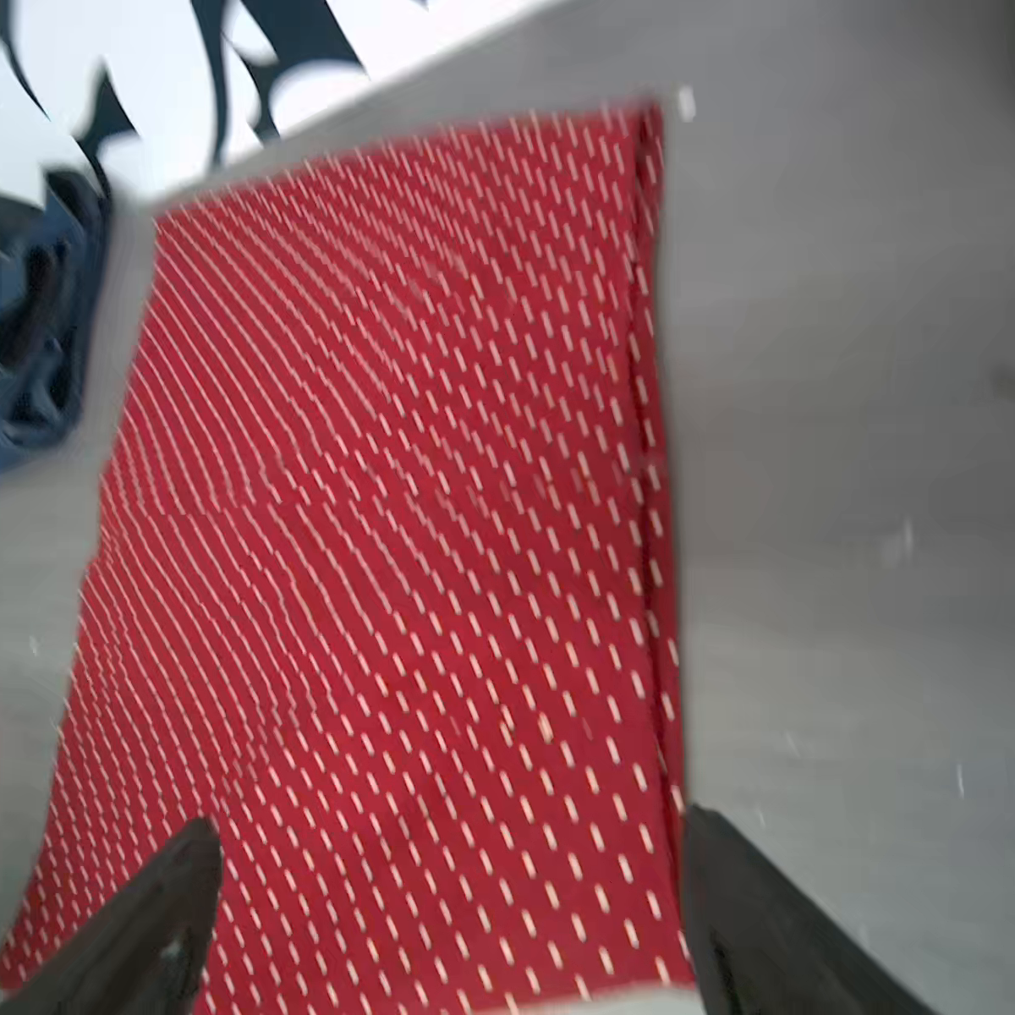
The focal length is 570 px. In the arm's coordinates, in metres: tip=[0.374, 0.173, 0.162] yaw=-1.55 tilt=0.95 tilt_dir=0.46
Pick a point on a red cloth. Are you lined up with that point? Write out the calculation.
Red cloth: at (374, 667)
Going straight down, the gripper lands at: (644, 784)
Error right in the image: about -0.120 m
Error up in the image: about 0.046 m
Image right, in the arm's axes = (cos(yaw), sin(yaw)) = (cos(-1.55), sin(-1.55)) = (0.021, -1.000)
Image up, in the arm's axes = (-sin(yaw), cos(yaw)) = (1.000, 0.021)
Move = error right * image right + error up * image up = -0.120 * (0.021, -1.000) + 0.046 * (1.000, 0.021) = (0.043, 0.121) m
New position = tip + move = (0.374, 0.173) + (0.043, 0.121) = (0.417, 0.294) m
Length of the move = sqrt(0.043^2 + 0.121^2) = 0.128 m
Lined up (within 0.02 m)? 0.128 >= 0.02, so no
